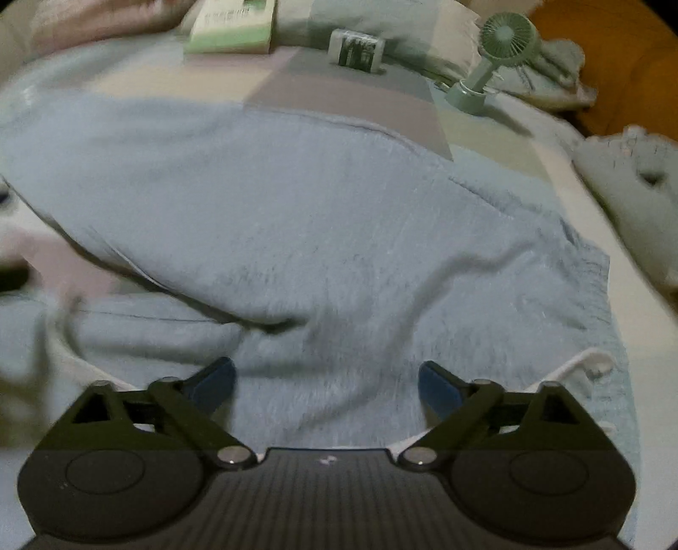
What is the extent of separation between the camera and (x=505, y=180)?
353 mm

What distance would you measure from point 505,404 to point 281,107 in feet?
1.37

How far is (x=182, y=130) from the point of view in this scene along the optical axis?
0.28 meters

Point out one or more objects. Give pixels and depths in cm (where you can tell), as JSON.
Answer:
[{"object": "sweatpants", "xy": [318, 237], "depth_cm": 21.8}, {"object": "white drawstring", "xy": [585, 366]}]

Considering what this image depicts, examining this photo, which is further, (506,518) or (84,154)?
(84,154)

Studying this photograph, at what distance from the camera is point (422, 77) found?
49.4cm

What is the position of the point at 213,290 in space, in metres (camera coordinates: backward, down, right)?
(-0.177, -0.001, -0.068)

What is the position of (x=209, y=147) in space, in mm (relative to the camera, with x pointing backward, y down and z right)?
(-268, -140, -117)

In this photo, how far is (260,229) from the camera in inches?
8.47

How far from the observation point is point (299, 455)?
0.191 ft

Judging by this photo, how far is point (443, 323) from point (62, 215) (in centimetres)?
32.1

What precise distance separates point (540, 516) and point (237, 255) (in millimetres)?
198

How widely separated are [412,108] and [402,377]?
1.461 feet

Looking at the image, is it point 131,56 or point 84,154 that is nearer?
point 84,154

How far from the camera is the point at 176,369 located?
142mm

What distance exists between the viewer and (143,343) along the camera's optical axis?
0.14 m

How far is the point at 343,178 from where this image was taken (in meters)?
0.26

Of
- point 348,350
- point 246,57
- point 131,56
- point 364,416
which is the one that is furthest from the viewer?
point 131,56
